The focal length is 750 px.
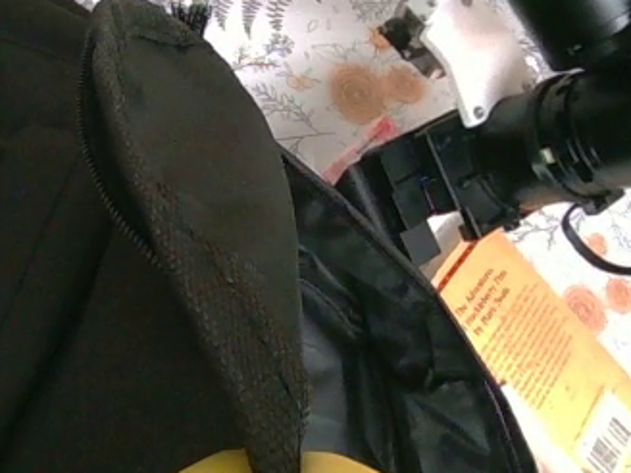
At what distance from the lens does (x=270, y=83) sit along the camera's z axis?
0.48 metres

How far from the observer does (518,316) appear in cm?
48.4

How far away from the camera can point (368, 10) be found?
1.774 feet

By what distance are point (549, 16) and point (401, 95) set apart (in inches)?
9.37

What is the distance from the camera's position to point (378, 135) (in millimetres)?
490

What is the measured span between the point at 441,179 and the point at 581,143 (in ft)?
0.23

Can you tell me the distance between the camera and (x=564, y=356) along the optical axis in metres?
0.49

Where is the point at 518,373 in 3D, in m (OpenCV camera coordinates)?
(0.123, 0.084, 0.469)

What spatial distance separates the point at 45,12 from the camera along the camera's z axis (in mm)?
386

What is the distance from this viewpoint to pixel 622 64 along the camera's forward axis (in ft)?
0.97

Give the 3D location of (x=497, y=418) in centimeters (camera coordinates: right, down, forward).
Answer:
(7.4, 7.5, 31.5)

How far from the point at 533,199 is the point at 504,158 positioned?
0.95 inches

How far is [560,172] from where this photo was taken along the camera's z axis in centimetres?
33.5

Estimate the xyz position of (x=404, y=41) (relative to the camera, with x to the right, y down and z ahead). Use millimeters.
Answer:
(45, -99, 379)

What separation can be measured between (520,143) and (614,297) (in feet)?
0.85

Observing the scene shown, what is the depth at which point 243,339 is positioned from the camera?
0.293 feet

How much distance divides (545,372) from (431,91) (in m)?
0.21

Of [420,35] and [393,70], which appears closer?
[420,35]

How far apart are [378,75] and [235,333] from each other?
456 mm
